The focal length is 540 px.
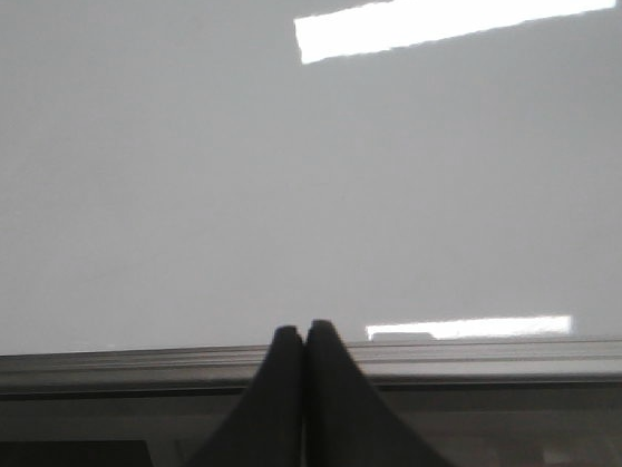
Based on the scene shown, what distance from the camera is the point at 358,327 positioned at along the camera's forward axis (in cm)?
29.4

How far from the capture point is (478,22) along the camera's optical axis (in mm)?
313

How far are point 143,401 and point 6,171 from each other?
171 millimetres

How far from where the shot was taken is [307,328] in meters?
0.298

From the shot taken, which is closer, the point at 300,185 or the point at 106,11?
the point at 300,185

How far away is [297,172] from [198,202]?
0.201 feet

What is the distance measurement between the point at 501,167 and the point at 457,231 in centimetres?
4.2

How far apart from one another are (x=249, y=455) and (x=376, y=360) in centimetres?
22.4

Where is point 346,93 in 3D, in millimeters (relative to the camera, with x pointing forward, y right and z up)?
(319, 21, 83)

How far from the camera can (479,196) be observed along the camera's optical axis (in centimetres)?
29.5

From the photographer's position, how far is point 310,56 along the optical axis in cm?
32.7

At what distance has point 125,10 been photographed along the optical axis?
357 mm

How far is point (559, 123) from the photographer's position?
0.294 m

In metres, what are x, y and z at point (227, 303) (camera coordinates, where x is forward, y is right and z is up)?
(0.308, -0.047, -0.039)

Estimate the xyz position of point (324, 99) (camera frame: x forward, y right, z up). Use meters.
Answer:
(0.321, 0.008, 0.079)

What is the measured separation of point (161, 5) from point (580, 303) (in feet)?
1.002

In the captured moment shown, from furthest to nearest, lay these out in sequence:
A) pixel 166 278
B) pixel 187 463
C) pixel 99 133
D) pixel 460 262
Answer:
pixel 99 133
pixel 166 278
pixel 460 262
pixel 187 463

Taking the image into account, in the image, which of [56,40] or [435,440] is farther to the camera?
[56,40]

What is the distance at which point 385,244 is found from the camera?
29.9 cm

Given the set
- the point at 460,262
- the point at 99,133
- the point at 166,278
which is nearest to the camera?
the point at 460,262

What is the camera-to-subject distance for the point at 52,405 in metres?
0.330

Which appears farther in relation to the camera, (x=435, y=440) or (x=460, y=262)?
(x=435, y=440)

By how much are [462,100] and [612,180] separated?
0.087 meters
